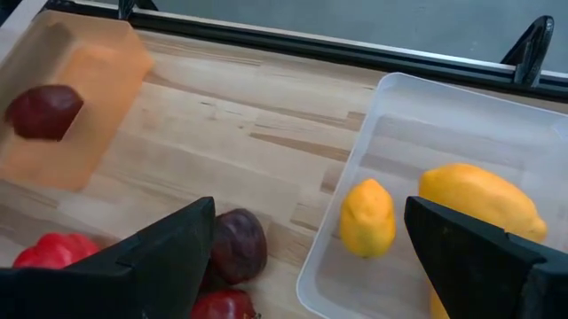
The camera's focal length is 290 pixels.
<question>tcp to the orange basket at <89, 106> along the approach axis, how far
Use m. A rough figure will do. Format: JSON</question>
<answer>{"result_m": 0.27}</answer>
<question>Which way, and how far, should the hand shift sideways to be centered on the orange basket at <89, 106> (m)? A rough figure will do. Format: JSON Positive means right.</question>
<answer>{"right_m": -0.27}</answer>
